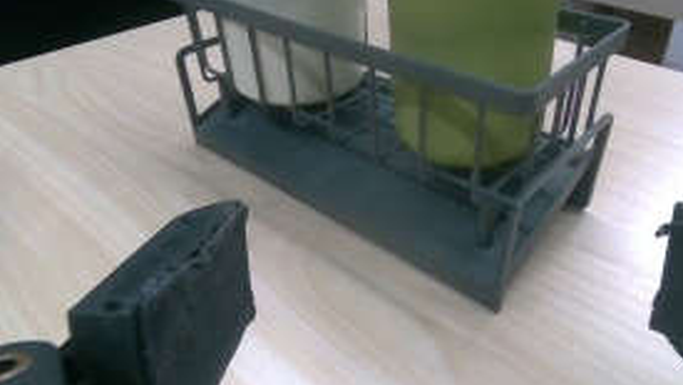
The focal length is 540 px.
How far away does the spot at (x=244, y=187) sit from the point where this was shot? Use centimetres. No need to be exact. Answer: 32cm
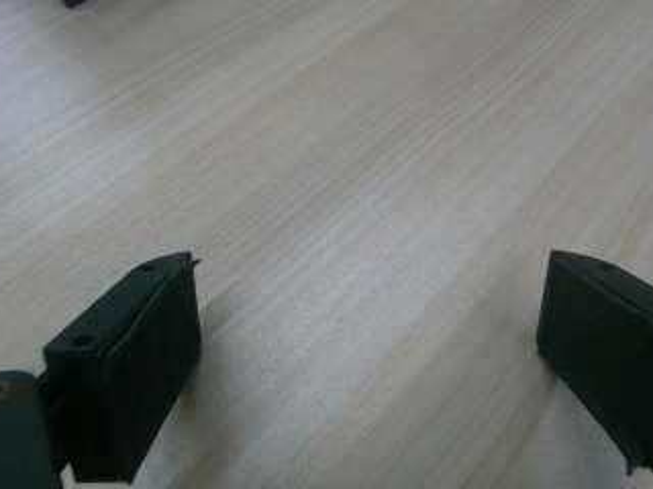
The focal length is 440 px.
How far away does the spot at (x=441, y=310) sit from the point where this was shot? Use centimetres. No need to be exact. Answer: 11cm
